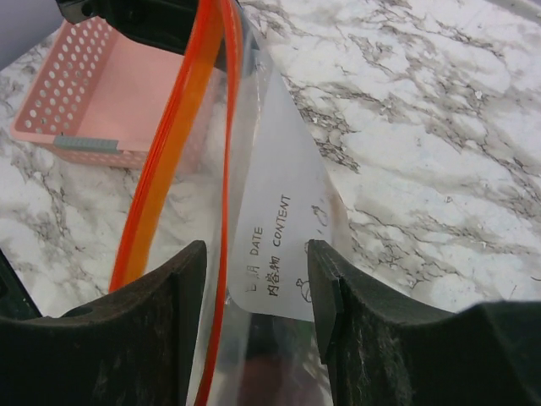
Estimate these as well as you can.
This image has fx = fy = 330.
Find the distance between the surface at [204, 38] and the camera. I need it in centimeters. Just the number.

14.1

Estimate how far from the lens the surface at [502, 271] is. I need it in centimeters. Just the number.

33.4

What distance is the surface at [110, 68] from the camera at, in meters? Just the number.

0.505

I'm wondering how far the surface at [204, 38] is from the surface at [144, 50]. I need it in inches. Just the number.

17.4

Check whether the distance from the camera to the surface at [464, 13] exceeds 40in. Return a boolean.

False

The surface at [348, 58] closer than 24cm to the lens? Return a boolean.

False

